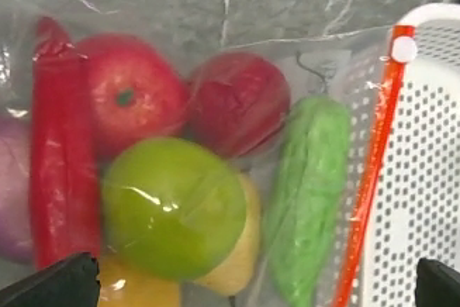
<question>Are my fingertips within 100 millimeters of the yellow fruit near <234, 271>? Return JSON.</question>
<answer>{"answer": false}</answer>
